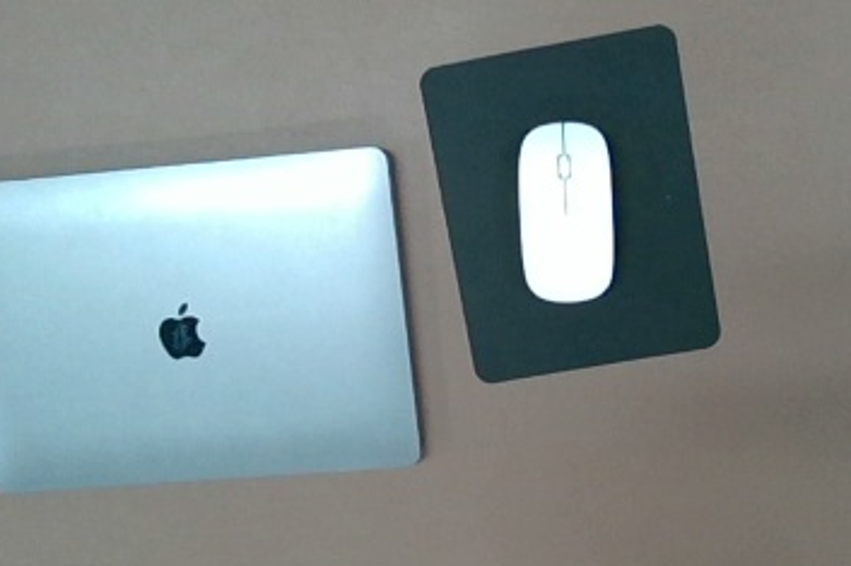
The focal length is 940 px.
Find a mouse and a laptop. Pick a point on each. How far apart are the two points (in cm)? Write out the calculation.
Mouse: at (562, 157), depth ≈ 58.3 cm
Laptop: at (194, 321), depth ≈ 61.9 cm
Gap across the image ≈ 26.5 cm
Depth gap = 61.9 - 58.3 = 3.6 cm
Total distance = sqrt(gap across the image^2 + depth gap^2) = sqrt(26.5^2 + 3.6^2) = 26.7 cm
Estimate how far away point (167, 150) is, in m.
0.608
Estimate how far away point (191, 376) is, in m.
0.625
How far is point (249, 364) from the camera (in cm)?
62.2
